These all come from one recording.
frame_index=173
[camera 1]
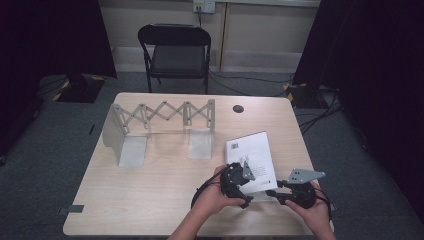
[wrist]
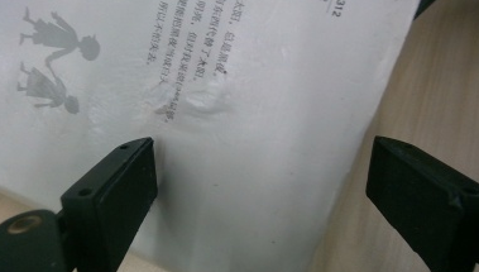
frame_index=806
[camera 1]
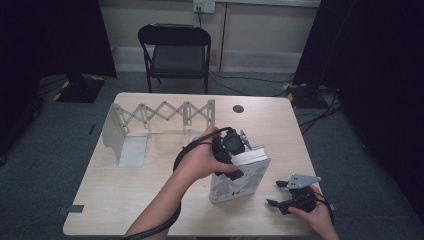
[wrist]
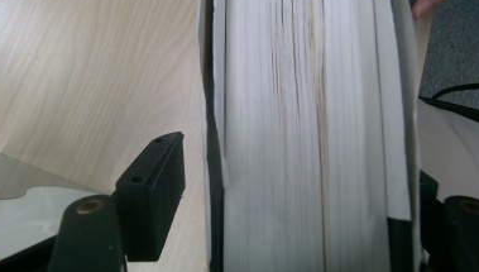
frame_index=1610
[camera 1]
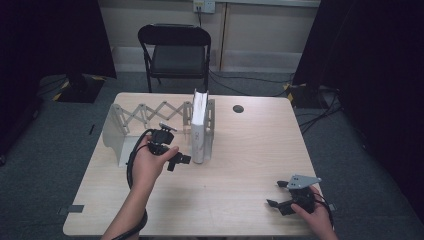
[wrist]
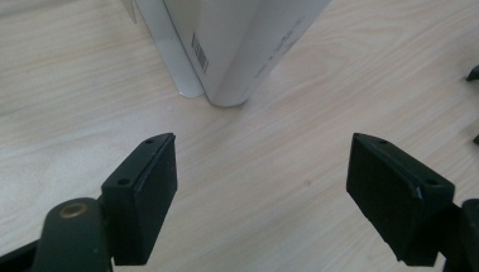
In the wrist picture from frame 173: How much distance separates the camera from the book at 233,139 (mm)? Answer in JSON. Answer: {"result_mm": 92}
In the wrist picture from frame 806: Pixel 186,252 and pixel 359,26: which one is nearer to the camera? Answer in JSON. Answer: {"result": "pixel 359,26"}
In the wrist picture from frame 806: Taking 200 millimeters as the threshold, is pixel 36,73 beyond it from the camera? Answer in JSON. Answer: {"result": true}
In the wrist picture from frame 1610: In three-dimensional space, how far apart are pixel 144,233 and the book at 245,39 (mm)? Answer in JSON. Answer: {"result_mm": 104}
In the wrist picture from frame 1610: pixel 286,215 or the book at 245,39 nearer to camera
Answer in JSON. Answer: {"result": "book at 245,39"}
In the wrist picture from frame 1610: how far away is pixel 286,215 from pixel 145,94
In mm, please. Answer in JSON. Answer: {"result_mm": 147}
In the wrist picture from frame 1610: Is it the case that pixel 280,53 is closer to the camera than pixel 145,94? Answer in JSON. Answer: {"result": true}
